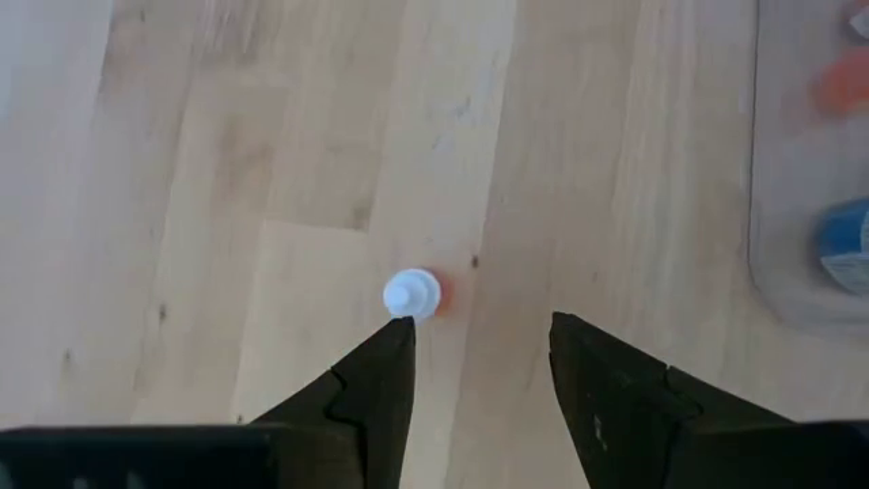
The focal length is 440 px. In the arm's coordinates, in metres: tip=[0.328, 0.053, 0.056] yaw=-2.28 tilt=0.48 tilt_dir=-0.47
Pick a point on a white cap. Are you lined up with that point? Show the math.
White cap: at (413, 294)
Spot straight below the gripper: (485, 315)
Error right in the image ≈ -0.026 m
Error up in the image ≈ 0.008 m
Image right, in the arm's axes = (cos(yaw), sin(yaw)) = (cos(-2.28), sin(-2.28)) = (-0.651, -0.759)
Image up, in the arm's axes = (-sin(yaw), cos(yaw)) = (0.759, -0.651)
Move = error right × image right + error up × image up = -0.026 × (-0.651, -0.759) + 0.008 × (0.759, -0.651) = (0.023, 0.015) m
Target = tip + move = (0.328, 0.053) + (0.023, 0.015) = (0.351, 0.068) m
Distance to move = √(0.023² + 0.015²) = 0.027 m
Lined up (within 0.02 m)? 0.027 ≥ 0.02, so no
